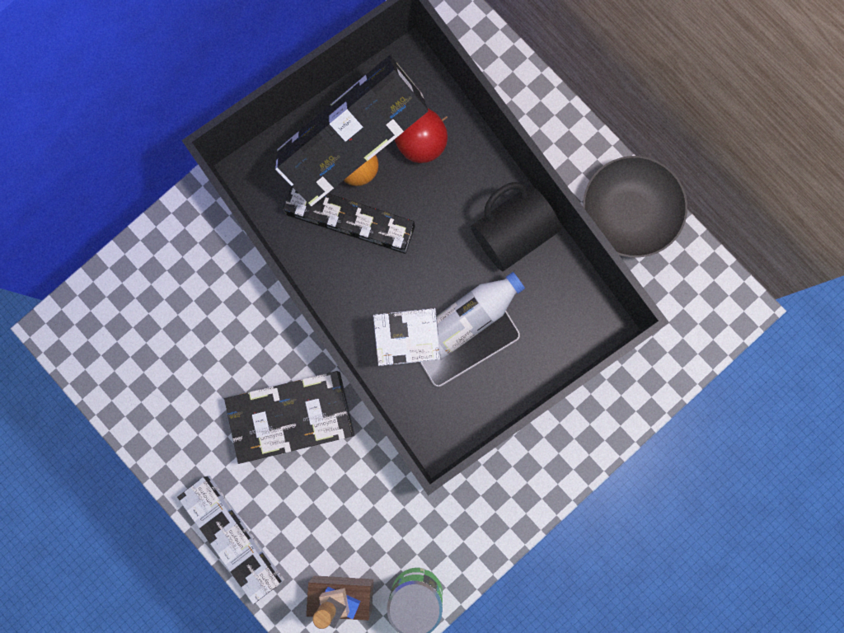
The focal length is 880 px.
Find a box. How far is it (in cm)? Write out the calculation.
Pixel: (350, 131)
Edge pixels: (289, 183), (411, 80)
Size in the image = √((411 - 289)² + (183 - 80)²) = 160 px
Actual size ≈ 21.7 cm
Distance from the camera = focal length · actual size / size in the image = 880 · 21.7 / 160 = 119.3 cm
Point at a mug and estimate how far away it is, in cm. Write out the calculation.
Pixel: (515, 225)
Edge pixels: (480, 244), (545, 198)
Size in the image = √((545 - 480)² + (244 - 198)²) = 80 px
Actual size ≈ 11.2 cm
Distance from the camera = focal length · actual size / size in the image = 880 · 11.2 / 80 = 123.2 cm
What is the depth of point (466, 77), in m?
1.282
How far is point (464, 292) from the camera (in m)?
1.317
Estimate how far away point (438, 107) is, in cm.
135.0
